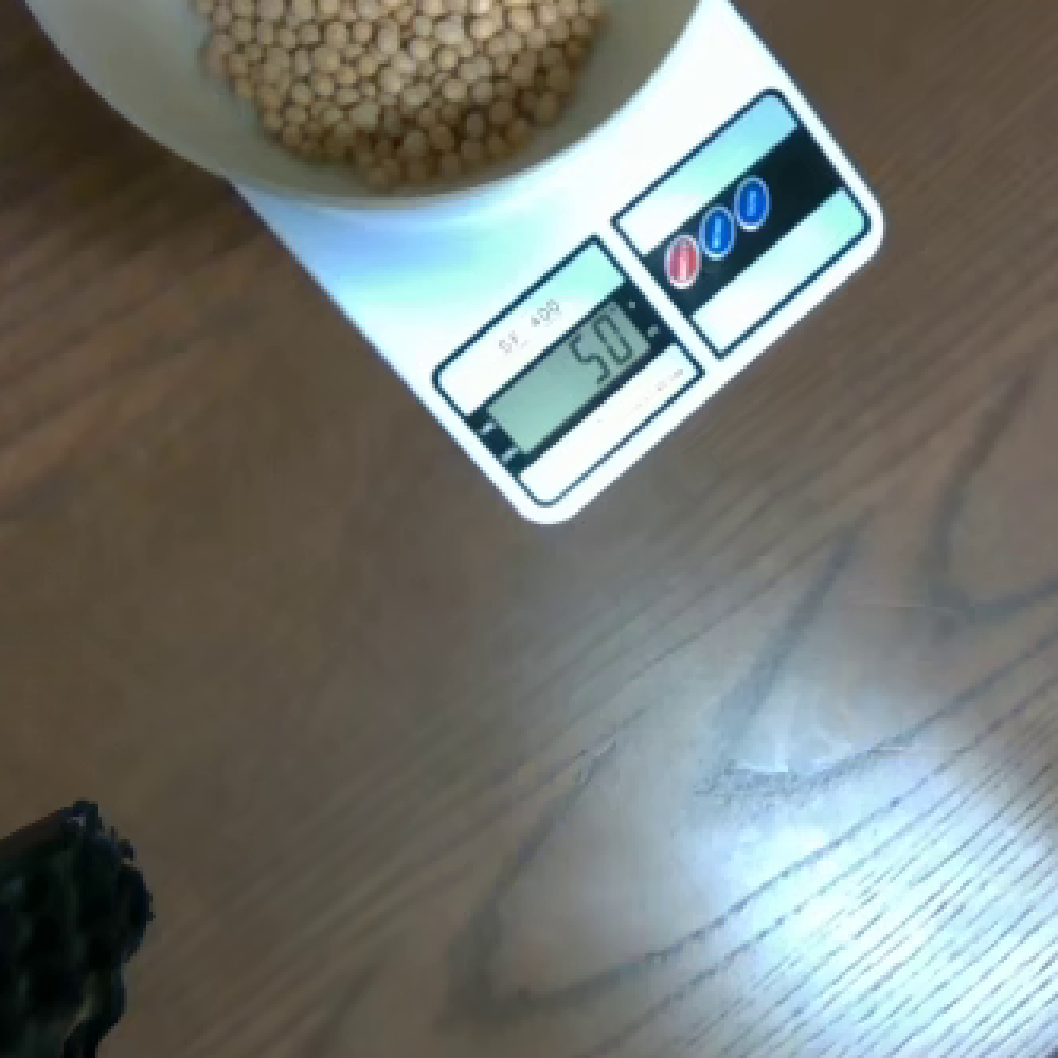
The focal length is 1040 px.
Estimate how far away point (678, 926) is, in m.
0.35
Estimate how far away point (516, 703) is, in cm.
33.9
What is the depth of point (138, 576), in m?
0.32
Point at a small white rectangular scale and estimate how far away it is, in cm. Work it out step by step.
Position in the image: (567, 309)
Endpoints: (394, 367), (764, 46)
Apparent size = sqrt((764 - 394)^2 + (367 - 46)^2) = 490 px
Actual size ≈ 15.1 cm
Depth = focal length * actual size / apparent size = 1040 * 15.1 / 490 = 32.0 cm
